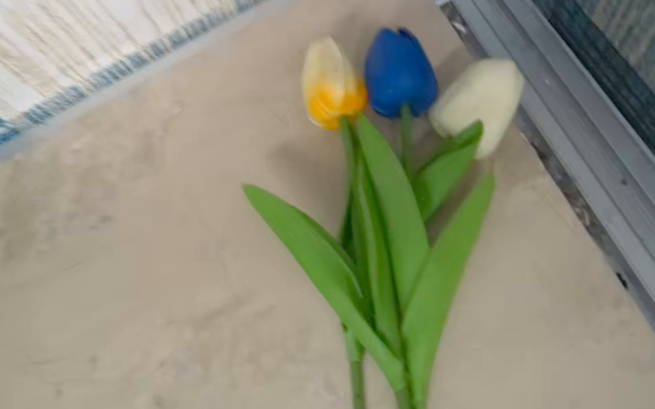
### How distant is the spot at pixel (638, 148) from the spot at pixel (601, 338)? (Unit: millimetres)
approximately 116 mm

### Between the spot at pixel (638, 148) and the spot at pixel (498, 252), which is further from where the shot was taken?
the spot at pixel (638, 148)

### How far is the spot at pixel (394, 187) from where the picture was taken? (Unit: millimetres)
approximately 212 mm

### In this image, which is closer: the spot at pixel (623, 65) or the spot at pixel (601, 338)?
the spot at pixel (601, 338)

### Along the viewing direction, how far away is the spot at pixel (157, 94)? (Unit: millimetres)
approximately 293 mm

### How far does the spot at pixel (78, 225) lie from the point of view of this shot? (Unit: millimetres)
approximately 275 mm

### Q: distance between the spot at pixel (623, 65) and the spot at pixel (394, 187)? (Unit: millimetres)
approximately 150 mm

